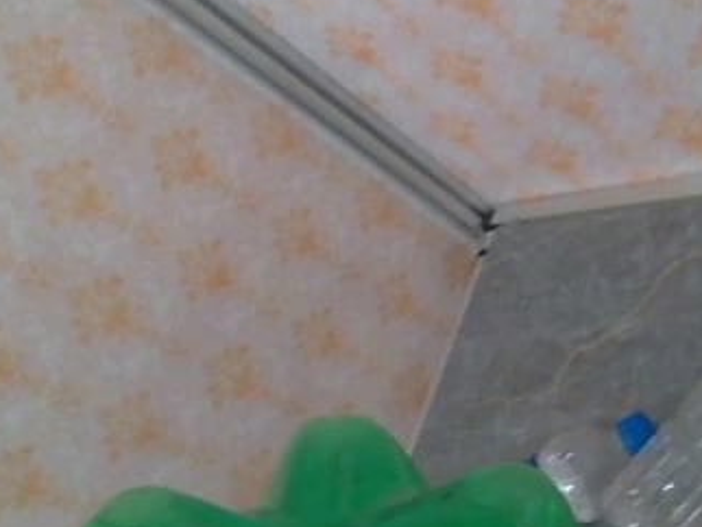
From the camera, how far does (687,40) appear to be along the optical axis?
21.83 inches

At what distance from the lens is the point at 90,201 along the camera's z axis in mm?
696

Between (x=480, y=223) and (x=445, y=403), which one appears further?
(x=480, y=223)

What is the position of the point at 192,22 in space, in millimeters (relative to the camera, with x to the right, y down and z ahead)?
(-129, -199, 738)

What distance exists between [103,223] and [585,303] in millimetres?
390

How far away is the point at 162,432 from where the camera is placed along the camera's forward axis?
714 mm

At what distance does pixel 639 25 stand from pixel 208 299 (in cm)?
41.0

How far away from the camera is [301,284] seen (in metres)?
0.794

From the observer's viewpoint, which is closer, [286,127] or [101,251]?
[101,251]

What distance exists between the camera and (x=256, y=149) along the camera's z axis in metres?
0.777

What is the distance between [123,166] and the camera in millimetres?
712

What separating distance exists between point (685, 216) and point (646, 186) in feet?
0.241

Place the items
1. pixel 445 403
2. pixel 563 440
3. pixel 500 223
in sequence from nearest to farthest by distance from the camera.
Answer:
pixel 563 440 < pixel 445 403 < pixel 500 223

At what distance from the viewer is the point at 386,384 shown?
0.838 m

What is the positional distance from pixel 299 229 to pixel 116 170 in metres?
0.169

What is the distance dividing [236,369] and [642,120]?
1.304 ft

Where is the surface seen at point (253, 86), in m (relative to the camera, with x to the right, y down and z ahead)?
(-0.083, -0.156, 0.779)

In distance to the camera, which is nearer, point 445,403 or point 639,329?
point 639,329

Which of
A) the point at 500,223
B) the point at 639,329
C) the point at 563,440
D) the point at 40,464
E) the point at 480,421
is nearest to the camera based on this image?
the point at 563,440

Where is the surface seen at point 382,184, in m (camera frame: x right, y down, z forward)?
(0.033, -0.078, 0.850)

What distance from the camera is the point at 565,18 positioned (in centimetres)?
59.0

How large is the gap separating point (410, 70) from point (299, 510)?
659mm

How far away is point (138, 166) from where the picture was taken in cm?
71.8
